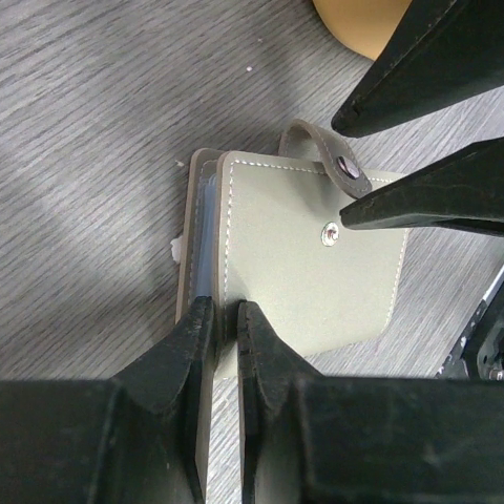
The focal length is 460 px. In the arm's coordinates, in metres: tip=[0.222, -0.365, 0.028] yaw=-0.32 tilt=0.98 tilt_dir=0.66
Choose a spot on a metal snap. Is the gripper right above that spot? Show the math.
Metal snap: pixel (330, 231)
Spot straight below the gripper: (197, 302)
Error right in the picture ≈ 0.041 m
Error up in the picture ≈ 0.024 m
Picture right, in the arm's axes = (cos(yaw), sin(yaw)) = (cos(-0.32), sin(-0.32)) = (0.949, -0.315)
Picture up, in the arm's axes = (-sin(yaw), cos(yaw)) = (0.315, 0.949)
Move = error right × picture right + error up × picture up = 0.041 × (0.949, -0.315) + 0.024 × (0.315, 0.949) = (0.046, 0.010) m
Target = tip + move = (0.222, -0.365) + (0.046, 0.010) = (0.268, -0.355) m
Distance to move = √(0.046² + 0.010²) = 0.047 m
Lined up (within 0.02 m)? 0.047 ≥ 0.02, so no
